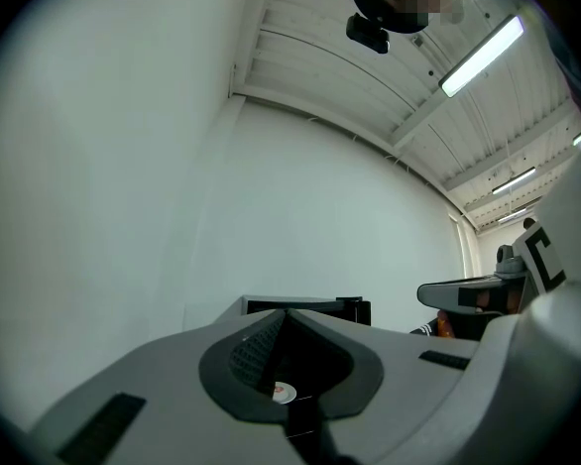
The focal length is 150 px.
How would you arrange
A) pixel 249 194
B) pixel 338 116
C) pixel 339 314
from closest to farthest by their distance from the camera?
pixel 339 314
pixel 249 194
pixel 338 116

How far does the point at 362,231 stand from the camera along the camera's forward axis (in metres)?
1.180

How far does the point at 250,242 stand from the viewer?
2.805 ft

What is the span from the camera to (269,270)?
84.1 centimetres

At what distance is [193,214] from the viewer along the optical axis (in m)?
0.752

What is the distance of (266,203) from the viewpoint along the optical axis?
96.7 cm

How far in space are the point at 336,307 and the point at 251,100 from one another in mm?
1921

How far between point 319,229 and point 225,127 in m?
1.098

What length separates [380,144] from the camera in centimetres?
159.5

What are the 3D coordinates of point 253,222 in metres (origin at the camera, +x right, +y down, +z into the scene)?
(-0.228, -0.062, 0.899)

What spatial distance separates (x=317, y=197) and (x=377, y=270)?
76.3 cm

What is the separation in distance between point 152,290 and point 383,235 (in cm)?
168.2

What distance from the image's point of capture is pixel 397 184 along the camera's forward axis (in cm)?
165.2

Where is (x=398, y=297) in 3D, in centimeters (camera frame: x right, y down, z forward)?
(97.0, 57.8, 111.6)

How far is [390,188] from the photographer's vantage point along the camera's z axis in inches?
61.16

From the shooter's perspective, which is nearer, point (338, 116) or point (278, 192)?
point (278, 192)

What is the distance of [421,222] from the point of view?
163.8 cm

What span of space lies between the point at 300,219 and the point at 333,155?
846mm

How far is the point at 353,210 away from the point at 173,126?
1312 millimetres

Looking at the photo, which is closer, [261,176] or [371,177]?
[261,176]

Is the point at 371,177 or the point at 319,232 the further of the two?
the point at 371,177

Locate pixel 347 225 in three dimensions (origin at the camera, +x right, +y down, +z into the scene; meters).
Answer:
(0.448, -0.056, 1.141)

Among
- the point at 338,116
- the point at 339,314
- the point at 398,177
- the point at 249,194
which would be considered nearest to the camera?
the point at 339,314
